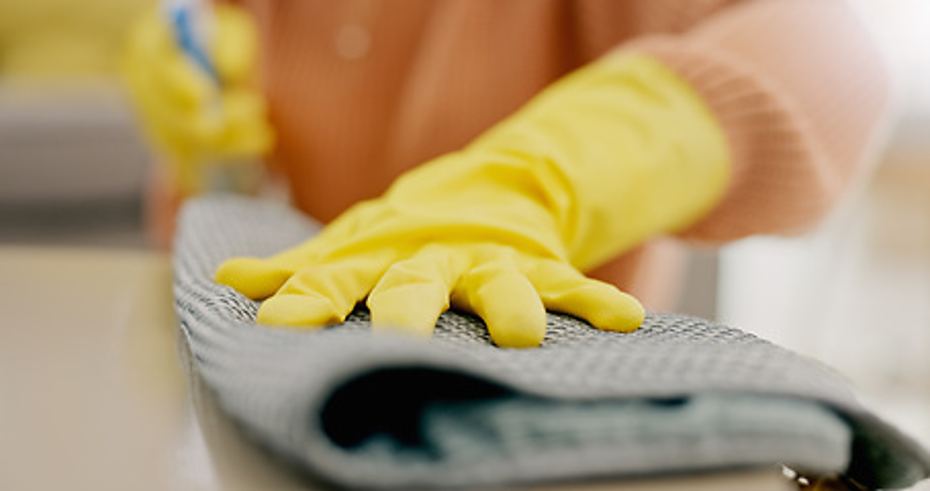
From the camera's viewpoint, the farther of the point at x=563, y=393 and the yellow rubber glove at x=512, y=215 is the yellow rubber glove at x=512, y=215.
The camera is separated from the point at x=796, y=46 by 95.4 centimetres.
Taking depth into account, the yellow rubber glove at x=512, y=215 and the point at x=563, y=393 are 21.2 centimetres apart.
